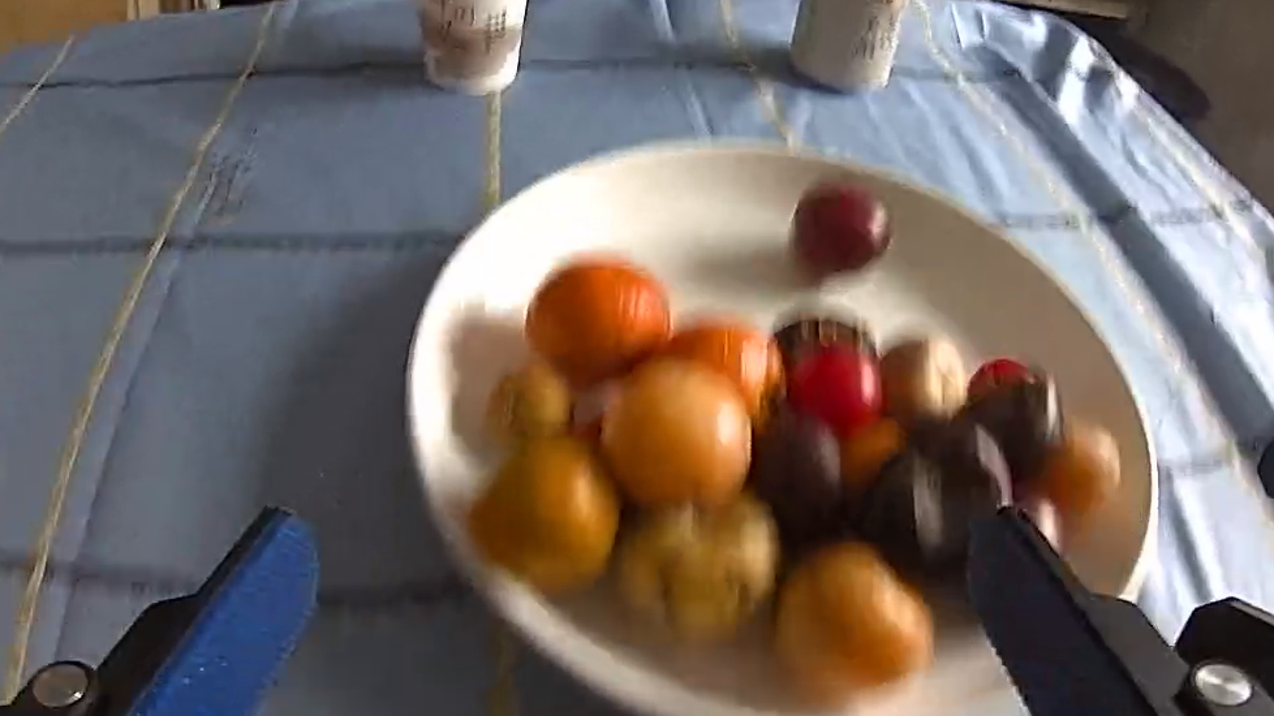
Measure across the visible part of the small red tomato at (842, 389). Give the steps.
Physical span ≈ 2.8 cm
Opposite edges: (800, 361), (878, 413)
Span in the image = √((878 − 800)² + (413 − 361)²) = 94 px
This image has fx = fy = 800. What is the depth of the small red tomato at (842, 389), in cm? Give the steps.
Distance = focal length × physical span / span in the image = 800 × 2.8 / 94 = 23.8 cm
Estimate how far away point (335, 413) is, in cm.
25.9
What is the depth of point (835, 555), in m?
0.185
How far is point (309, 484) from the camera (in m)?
0.237
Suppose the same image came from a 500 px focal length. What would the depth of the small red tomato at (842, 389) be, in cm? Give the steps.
Distance = focal length × physical span / span in the image = 500 × 2.8 / 94 = 14.9 cm
